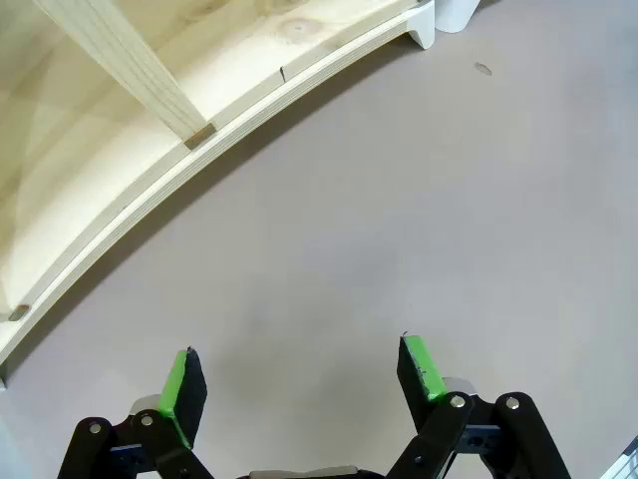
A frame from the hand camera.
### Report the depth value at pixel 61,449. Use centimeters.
About 24.1 cm from the camera.

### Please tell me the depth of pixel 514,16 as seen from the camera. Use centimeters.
Depth: 25.7 cm.

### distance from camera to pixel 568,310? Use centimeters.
Around 22.2 cm.

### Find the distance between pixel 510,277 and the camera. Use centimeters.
Its depth is about 23.1 cm.

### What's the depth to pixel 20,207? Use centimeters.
Its depth is about 19.7 cm.

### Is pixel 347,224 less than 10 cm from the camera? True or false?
False

